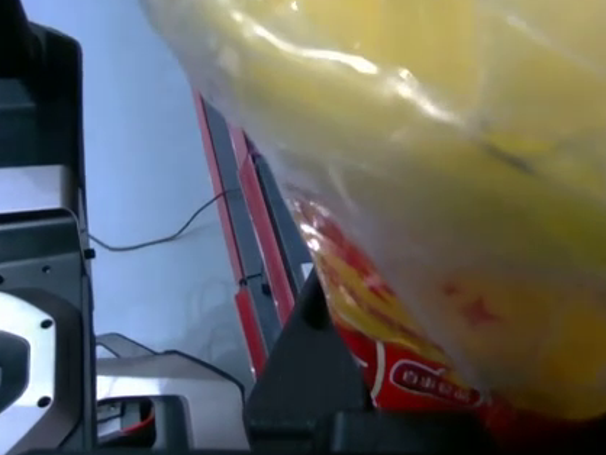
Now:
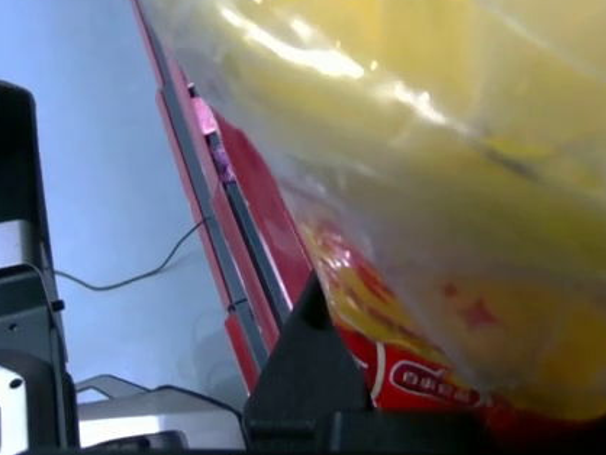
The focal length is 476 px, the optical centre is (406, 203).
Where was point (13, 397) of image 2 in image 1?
[43, 337]
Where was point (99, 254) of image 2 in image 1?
[119, 215]
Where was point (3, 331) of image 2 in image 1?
[37, 272]
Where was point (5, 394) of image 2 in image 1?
[35, 333]
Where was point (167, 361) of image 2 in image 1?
[175, 327]
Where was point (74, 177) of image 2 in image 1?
[102, 137]
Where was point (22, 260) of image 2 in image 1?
[60, 204]
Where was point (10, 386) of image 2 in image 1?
[41, 325]
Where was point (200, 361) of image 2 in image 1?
[208, 330]
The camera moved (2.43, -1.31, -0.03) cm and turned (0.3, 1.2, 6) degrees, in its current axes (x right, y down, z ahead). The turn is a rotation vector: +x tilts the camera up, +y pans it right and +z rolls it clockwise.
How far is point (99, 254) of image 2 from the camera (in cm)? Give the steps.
Same point in image 1: (119, 215)
Lens distortion: small
With the camera's turn undone = (119, 215) rotated by (-0.3, -1.2, -6) degrees = (108, 249)
Shift in x = 108 - 99 = 9 px, too small to triangulate
Estimated depth ~ 117.0 cm
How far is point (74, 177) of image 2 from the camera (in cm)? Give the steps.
Same point in image 1: (102, 137)
Lens distortion: small
With the camera's turn undone = (102, 137) rotated by (-0.3, -1.2, -6) degrees = (83, 172)
Shift in x = 83 - 74 = 9 px, too small to triangulate
Estimated depth ~ 128.2 cm
